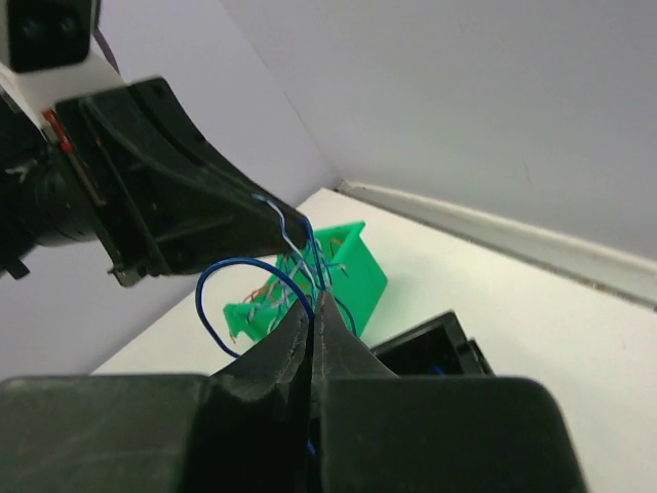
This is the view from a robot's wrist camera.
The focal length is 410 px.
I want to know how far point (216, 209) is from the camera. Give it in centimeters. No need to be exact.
Close to 20 centimeters.
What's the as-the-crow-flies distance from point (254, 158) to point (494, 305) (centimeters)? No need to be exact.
About 56 centimeters.
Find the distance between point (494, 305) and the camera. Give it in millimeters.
It's 340 millimeters away.
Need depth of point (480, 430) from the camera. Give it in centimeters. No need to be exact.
About 3 centimeters from the camera.
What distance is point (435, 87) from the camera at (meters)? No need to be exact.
It's 0.38 meters away.
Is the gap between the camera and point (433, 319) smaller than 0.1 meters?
no
